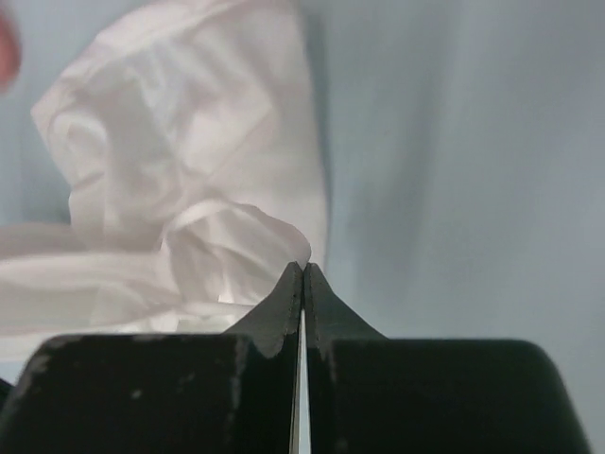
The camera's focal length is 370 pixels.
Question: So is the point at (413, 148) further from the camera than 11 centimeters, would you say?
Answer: yes

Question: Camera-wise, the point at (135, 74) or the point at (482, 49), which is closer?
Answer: That would be the point at (482, 49).

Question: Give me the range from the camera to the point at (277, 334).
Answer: Around 8.1 centimeters.

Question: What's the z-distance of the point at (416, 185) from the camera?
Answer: It's about 18.2 centimeters away.

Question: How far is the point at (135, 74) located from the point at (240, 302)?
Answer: I get 15.8 centimeters.

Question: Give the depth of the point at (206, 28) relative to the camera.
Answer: The point at (206, 28) sits about 19.1 centimeters away.

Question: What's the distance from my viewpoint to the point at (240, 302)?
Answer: Close to 21.2 centimeters.

